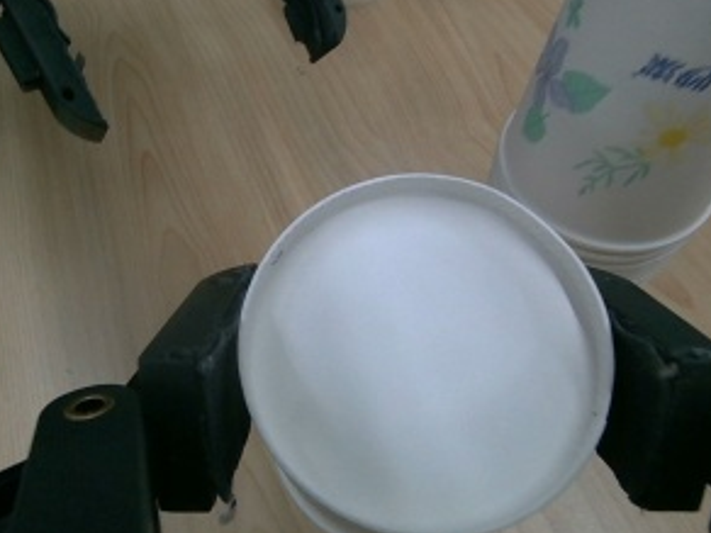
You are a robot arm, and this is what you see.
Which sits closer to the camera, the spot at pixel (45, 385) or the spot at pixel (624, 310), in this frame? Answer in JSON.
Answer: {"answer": "spot at pixel (624, 310)"}
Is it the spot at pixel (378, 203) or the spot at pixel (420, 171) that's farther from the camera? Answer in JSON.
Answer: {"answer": "spot at pixel (420, 171)"}
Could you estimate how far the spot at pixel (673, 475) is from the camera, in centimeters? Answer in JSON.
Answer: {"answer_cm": 7.2}
